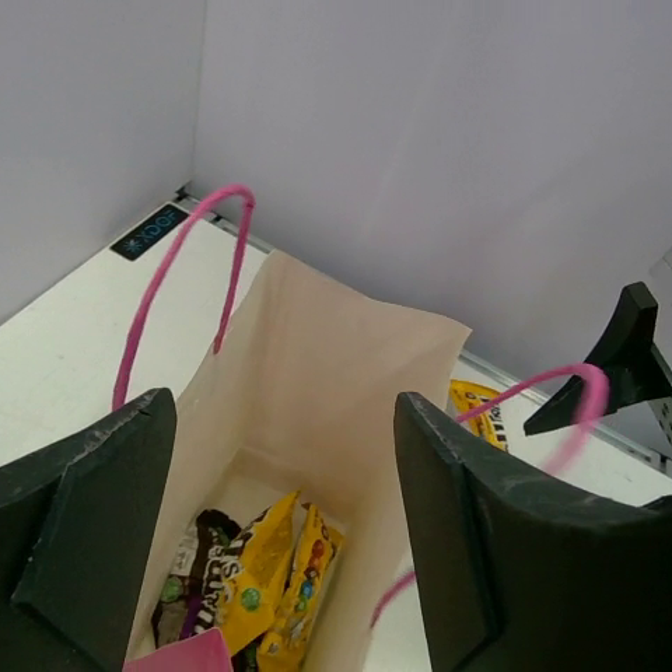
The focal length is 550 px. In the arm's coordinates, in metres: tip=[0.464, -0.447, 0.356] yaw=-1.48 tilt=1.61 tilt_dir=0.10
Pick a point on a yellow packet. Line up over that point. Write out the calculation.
Yellow packet: pixel (258, 556)
Where the gripper would land: (196, 663)
Error right in the picture ≈ 0.031 m
Error up in the picture ≈ 0.056 m
Picture right, in the arm's axes = (cos(yaw), sin(yaw)) = (cos(-1.48), sin(-1.48)) = (0.091, -0.996)
Picture up, in the arm's axes = (-sin(yaw), cos(yaw)) = (0.996, 0.091)
Move = error right × picture right + error up × picture up = 0.031 × (0.091, -0.996) + 0.056 × (0.996, 0.091) = (0.059, -0.026) m
New position = tip + move = (0.464, -0.447) + (0.059, -0.026) = (0.523, -0.473) m
Length of the move = √(0.059² + (-0.026)²) = 0.064 m
Lined up before the move (within 0.02 m)? 0.064 ≥ 0.02, so no
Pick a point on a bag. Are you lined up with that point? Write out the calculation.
Bag: pixel (286, 412)
Where the gripper would land: (196, 663)
Error right in the picture ≈ 0.035 m
Error up in the picture ≈ 0.132 m
Picture right, in the arm's axes = (cos(yaw), sin(yaw)) = (cos(-1.48), sin(-1.48)) = (0.091, -0.996)
Picture up, in the arm's axes = (-sin(yaw), cos(yaw)) = (0.996, 0.091)
Move = error right × picture right + error up × picture up = 0.035 × (0.091, -0.996) + 0.132 × (0.996, 0.091) = (0.135, -0.023) m
New position = tip + move = (0.464, -0.447) + (0.135, -0.023) = (0.599, -0.470) m
Length of the move = √(0.135² + (-0.023)²) = 0.137 m
Lined up (within 0.02 m)? 0.137 ≥ 0.02, so no
